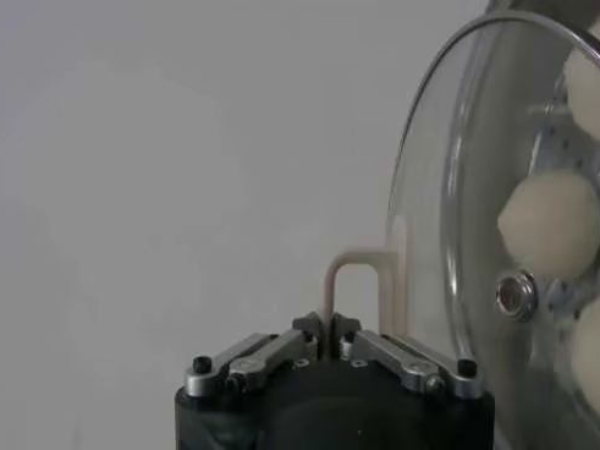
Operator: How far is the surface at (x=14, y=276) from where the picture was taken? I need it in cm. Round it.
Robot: Approximately 51 cm.
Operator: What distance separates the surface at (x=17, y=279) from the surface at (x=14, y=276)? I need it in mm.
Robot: Roughly 6 mm in a straight line.
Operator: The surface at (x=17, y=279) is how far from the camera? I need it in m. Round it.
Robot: I'd estimate 0.51 m.
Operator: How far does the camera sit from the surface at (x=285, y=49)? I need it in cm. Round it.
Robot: I'd estimate 53 cm.
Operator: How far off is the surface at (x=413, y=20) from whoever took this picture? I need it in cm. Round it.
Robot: I'd estimate 54 cm.
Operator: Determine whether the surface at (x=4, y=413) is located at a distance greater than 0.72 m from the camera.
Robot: No.
